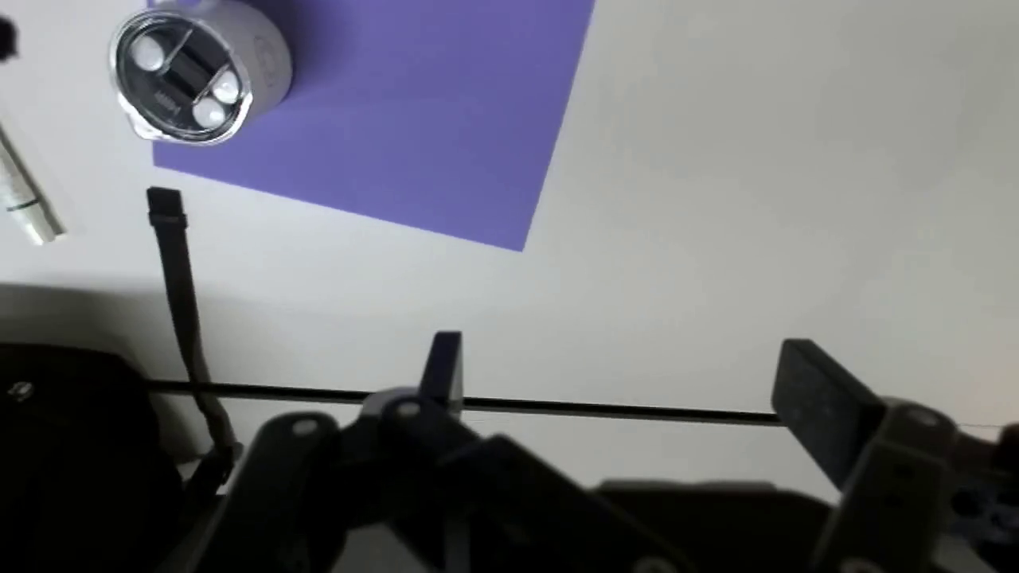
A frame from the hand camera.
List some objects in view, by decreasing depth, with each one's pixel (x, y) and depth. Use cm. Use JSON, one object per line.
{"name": "black backpack", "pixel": [87, 482], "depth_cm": 51.9}
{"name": "white marker", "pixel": [17, 194], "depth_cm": 49.7}
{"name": "purple paper sheet", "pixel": [445, 116], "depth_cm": 49.0}
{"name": "white tumbler", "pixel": [193, 73], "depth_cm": 37.6}

